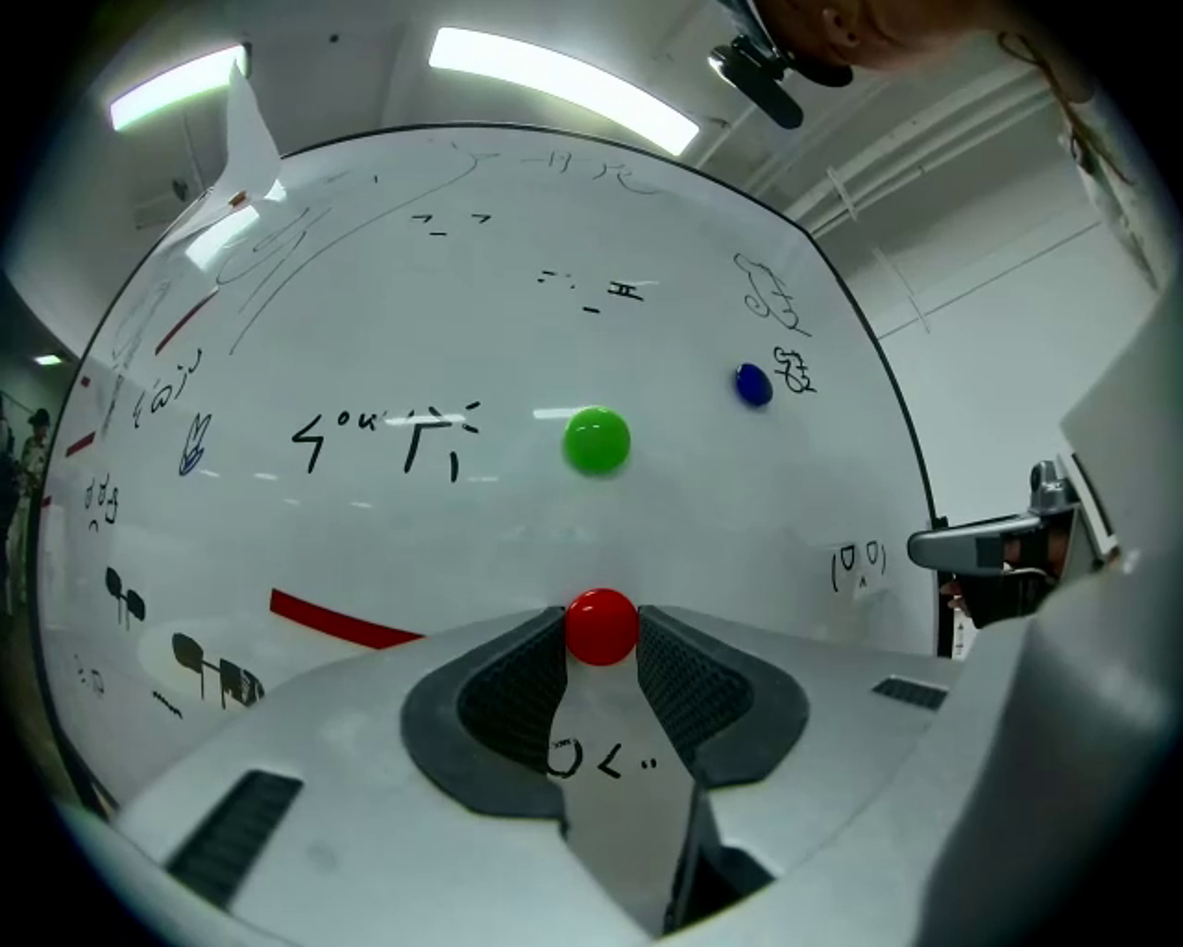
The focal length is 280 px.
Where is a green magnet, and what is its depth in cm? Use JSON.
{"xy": [597, 439], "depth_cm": 11.9}
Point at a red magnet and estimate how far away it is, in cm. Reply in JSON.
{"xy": [601, 622], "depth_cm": 11.0}
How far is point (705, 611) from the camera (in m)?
0.119
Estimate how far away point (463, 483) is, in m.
0.108
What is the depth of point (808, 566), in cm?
14.2
